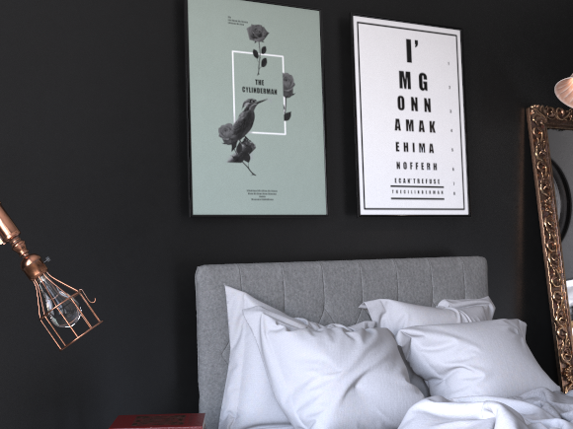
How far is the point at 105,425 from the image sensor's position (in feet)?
12.5

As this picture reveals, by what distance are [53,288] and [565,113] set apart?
3.69m

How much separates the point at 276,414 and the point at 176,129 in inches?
54.1

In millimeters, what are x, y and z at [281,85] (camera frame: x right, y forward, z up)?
(-28, 4344, 643)

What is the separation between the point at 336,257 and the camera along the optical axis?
14.9 feet

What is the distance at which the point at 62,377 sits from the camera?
12.2ft

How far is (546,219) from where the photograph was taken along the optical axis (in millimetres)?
5237

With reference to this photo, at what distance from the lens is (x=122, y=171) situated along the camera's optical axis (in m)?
3.91

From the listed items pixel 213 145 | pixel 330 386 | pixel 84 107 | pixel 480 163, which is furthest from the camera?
pixel 480 163

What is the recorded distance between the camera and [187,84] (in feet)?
13.3

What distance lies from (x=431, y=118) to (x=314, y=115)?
78 centimetres

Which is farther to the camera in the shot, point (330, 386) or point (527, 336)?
point (527, 336)

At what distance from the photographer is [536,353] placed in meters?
5.28

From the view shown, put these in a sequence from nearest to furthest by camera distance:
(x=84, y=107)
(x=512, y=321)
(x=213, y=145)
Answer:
(x=84, y=107)
(x=213, y=145)
(x=512, y=321)

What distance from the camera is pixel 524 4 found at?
213 inches

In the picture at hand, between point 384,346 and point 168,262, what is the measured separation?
1.04 meters

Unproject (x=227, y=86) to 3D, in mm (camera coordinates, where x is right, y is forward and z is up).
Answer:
(-282, 4175, 615)

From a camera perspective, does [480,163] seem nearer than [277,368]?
No

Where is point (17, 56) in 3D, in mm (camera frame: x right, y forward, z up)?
(-1152, 3675, 677)

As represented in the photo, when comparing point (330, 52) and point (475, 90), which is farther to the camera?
point (475, 90)

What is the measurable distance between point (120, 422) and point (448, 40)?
288cm

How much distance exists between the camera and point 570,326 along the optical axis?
5.20m

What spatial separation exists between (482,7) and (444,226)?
1.34 m
